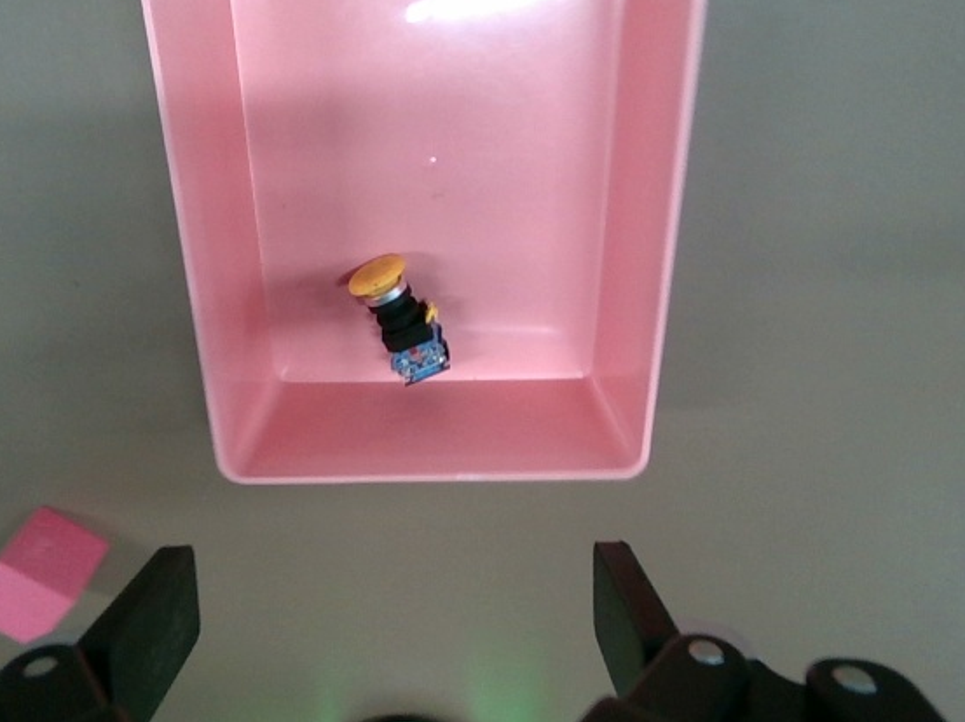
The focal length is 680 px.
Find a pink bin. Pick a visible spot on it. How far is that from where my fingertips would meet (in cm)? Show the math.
Where the fingertips would meet: at (395, 555), depth ~ 16.4 cm
Pink bin: at (442, 79), depth ~ 39.3 cm
Ahead = object depth - fingertip depth = 39.3 - 16.4 = 22.9 cm
Right of the fingertips ~ 1.2 cm
Down from the fingertips ~ -19.4 cm
Straight-line distance = sqrt(ahead**2 + right**2 + down**2) = sqrt(22.9**2 + 1.2**2 + (-19.4)**2) = 30.0 cm
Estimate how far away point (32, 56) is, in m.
0.389
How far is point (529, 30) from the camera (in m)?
0.382
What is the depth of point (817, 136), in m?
0.405
